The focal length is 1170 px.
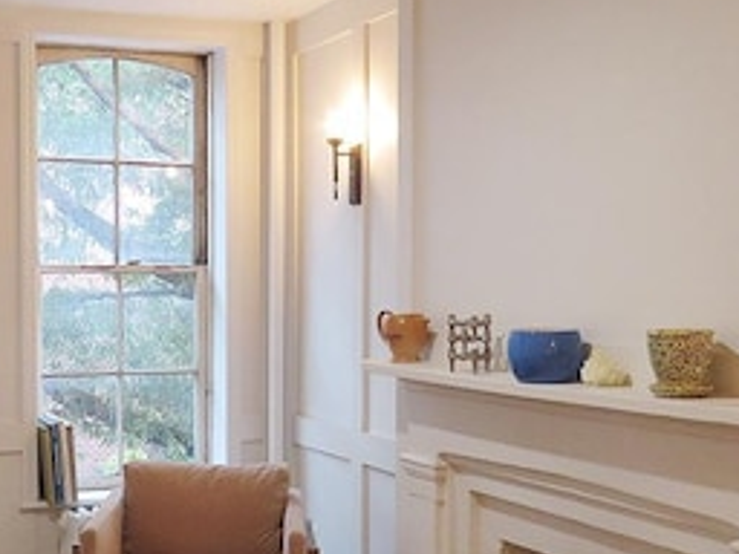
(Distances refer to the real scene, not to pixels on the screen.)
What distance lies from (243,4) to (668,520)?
8.87 ft

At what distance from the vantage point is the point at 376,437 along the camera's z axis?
4185 millimetres

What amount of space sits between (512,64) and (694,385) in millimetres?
1112

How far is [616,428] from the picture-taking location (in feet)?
9.11

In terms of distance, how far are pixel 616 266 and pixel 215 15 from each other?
8.10 ft

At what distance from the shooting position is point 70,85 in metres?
4.69

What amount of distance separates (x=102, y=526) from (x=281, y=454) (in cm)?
130

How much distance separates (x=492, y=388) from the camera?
300 cm

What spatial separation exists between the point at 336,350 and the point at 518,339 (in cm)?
166

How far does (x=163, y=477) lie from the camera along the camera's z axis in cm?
405

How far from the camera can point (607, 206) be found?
288cm

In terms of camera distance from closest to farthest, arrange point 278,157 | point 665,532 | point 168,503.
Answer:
point 665,532 → point 168,503 → point 278,157

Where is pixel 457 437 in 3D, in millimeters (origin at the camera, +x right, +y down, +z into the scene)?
(239, 454, 3348)

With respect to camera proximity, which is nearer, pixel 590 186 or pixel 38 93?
pixel 590 186

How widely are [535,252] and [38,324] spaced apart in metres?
2.27

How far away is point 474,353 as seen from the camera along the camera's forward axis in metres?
3.26

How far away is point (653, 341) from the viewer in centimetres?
252

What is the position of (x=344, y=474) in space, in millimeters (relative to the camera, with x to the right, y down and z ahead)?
(-99, 749, 4416)

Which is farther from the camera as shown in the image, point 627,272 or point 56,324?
point 56,324

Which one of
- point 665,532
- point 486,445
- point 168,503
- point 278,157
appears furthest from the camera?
point 278,157

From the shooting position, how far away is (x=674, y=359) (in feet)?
8.13

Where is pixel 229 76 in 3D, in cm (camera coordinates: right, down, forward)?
(-59, -83, 483)

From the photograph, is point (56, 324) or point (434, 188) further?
point (56, 324)
